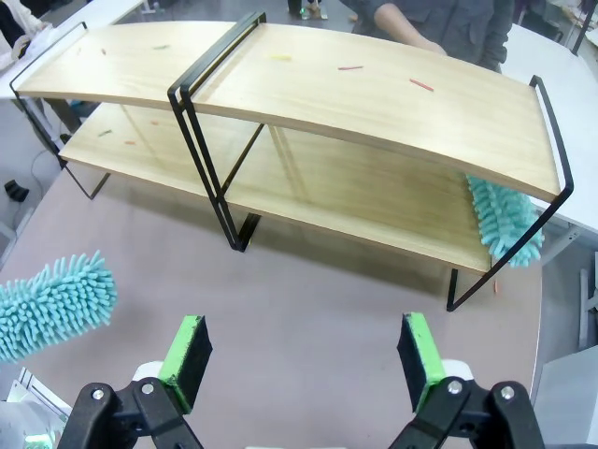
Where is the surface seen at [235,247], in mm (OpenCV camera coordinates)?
(-117, 30, 615)

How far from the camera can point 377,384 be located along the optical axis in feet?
1.626

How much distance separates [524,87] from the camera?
0.354 m

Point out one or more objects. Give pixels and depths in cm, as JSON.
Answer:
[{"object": "shelves", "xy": [375, 94], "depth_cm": 33.0}]

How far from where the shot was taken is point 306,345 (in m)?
0.533

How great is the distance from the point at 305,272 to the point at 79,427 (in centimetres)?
53.3

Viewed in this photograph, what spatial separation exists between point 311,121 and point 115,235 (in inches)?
21.25

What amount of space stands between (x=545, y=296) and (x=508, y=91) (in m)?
1.255

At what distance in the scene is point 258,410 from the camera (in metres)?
0.481

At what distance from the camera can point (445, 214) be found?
46.3 cm

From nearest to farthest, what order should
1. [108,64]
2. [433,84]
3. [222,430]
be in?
[433,84] → [108,64] → [222,430]

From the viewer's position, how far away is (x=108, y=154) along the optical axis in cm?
55.0

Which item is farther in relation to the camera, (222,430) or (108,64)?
(222,430)

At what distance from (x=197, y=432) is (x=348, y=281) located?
1.204ft

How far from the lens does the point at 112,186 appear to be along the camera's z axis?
2.348 feet

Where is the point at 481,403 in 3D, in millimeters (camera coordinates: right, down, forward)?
(58, 55, 88)

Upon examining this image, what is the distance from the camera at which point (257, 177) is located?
505 millimetres

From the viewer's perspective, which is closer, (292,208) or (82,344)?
(292,208)
